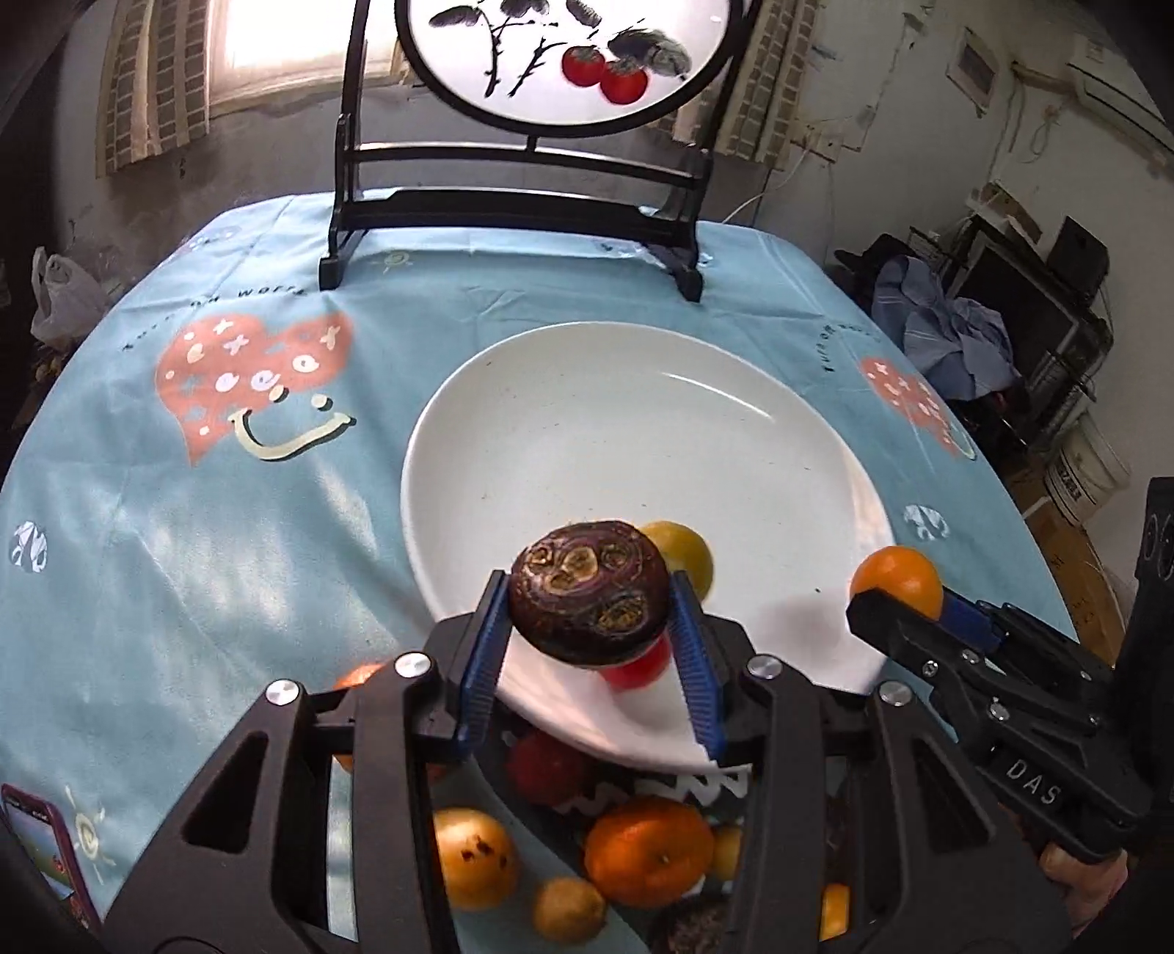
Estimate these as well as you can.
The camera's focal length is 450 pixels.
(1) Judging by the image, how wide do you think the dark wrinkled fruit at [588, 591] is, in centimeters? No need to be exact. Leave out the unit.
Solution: 4
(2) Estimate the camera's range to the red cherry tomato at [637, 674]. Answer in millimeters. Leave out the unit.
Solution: 150
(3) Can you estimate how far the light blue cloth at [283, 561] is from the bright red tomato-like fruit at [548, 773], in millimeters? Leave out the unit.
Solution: 143
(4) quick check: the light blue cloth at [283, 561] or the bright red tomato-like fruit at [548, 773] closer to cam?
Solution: bright red tomato-like fruit
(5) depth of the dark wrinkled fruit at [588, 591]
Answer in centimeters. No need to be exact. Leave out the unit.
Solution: 11
